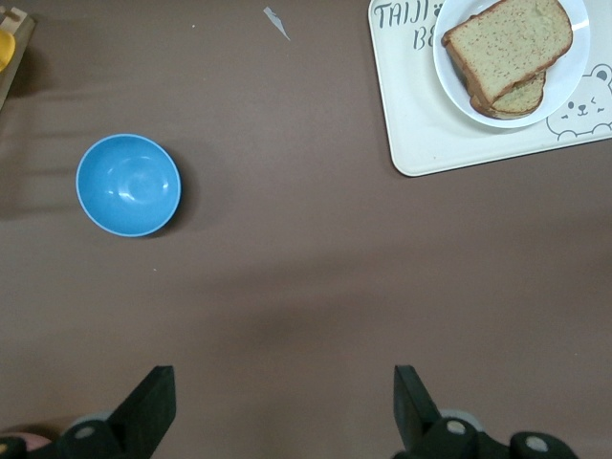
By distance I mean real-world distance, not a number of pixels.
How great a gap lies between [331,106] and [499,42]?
0.777ft

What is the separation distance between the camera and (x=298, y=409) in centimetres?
59.1

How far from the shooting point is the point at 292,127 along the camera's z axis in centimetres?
53.8

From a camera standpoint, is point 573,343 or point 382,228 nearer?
point 382,228

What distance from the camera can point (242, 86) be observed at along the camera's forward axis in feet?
1.730

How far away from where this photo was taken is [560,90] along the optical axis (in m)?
0.553

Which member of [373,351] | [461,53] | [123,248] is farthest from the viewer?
[373,351]

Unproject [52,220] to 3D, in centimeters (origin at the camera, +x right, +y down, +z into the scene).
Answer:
(-37.4, -1.9, 53.5)

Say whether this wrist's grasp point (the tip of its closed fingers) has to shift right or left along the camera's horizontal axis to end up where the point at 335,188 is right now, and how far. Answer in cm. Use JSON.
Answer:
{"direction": "right", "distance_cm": 4.9}

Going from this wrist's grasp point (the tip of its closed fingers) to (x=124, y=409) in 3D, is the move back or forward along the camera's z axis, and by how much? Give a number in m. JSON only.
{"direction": "back", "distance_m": 0.048}

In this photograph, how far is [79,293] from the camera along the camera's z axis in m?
0.549

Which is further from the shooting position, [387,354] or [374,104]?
[387,354]

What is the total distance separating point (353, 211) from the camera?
557 millimetres

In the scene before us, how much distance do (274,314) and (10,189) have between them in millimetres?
421

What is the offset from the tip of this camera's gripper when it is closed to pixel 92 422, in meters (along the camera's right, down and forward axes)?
(-0.054, -0.006, -0.055)

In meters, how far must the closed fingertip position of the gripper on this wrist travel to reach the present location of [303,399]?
0.470

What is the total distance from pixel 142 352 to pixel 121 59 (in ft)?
1.407

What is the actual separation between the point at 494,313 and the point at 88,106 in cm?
68.2

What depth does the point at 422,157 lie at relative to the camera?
0.551 meters

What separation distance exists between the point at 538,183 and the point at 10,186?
782mm

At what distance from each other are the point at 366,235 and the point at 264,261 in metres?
0.159

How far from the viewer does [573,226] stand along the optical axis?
0.573 meters

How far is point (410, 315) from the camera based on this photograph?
0.580 m

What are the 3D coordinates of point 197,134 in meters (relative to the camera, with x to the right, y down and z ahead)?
(-0.160, -0.143, 0.531)

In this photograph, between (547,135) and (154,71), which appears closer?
(154,71)

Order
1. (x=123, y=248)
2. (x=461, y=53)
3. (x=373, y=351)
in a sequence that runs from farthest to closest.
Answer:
1. (x=373, y=351)
2. (x=123, y=248)
3. (x=461, y=53)

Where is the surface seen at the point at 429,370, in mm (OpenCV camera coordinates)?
(194, 220, 594)
